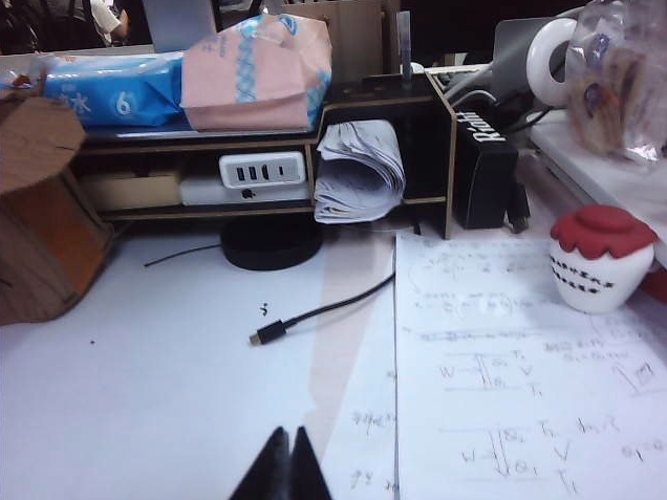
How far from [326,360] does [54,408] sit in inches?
7.01

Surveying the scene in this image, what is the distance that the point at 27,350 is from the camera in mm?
362

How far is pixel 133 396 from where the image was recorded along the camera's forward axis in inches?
12.38

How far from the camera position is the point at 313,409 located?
294 mm

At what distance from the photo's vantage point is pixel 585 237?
323mm

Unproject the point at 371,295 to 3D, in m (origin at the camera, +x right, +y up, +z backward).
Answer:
(0.032, -0.037, -0.392)

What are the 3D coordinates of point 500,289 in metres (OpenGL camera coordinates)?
(0.135, -0.032, -0.385)

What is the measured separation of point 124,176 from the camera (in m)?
0.45

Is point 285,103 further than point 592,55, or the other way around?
point 592,55

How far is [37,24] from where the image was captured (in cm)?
315.6

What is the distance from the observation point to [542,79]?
50.5 cm

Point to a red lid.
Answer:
(602, 231)

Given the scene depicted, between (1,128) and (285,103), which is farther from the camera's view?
(285,103)

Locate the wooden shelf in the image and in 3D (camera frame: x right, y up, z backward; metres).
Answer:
(313, 145), at (-0.018, 0.094, -0.426)

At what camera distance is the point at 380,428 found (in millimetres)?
277

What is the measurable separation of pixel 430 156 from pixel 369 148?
127 mm

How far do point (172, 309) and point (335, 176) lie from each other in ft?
0.60

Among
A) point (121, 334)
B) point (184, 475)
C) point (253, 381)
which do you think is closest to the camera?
point (184, 475)

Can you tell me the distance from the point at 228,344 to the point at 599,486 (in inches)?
9.60
